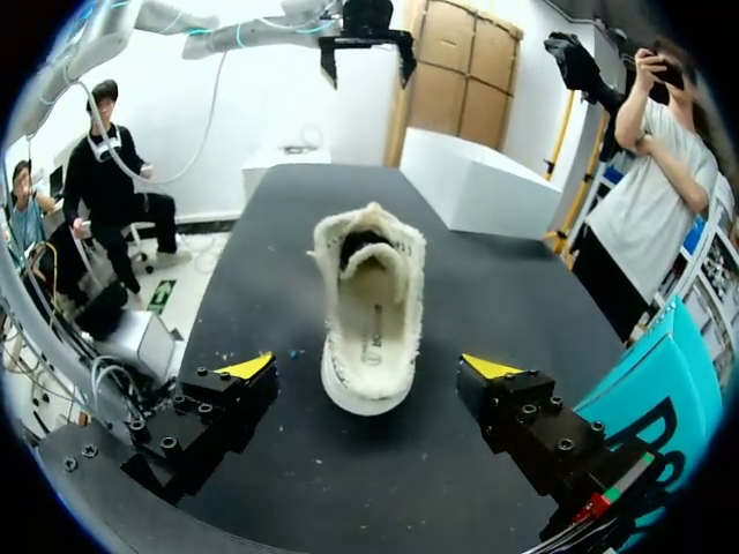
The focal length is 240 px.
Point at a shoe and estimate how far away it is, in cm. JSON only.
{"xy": [367, 254], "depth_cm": 19.8}
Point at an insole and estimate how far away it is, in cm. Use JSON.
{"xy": [371, 320], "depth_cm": 22.7}
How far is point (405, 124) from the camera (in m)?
1.220
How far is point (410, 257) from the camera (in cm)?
20.4
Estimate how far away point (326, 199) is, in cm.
47.5
